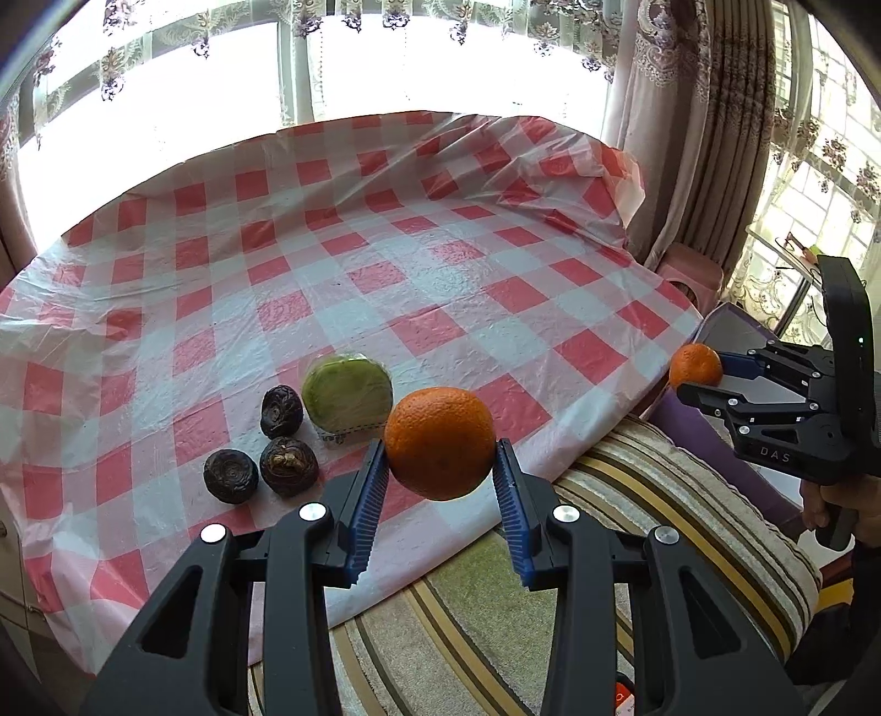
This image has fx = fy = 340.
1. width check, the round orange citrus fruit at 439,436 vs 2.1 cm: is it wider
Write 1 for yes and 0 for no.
1
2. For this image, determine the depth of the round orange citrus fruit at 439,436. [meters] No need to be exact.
~0.11 m
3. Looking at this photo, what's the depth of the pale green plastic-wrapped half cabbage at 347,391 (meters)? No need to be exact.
~0.21 m
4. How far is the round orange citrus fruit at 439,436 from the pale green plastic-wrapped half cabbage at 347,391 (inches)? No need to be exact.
~5 in
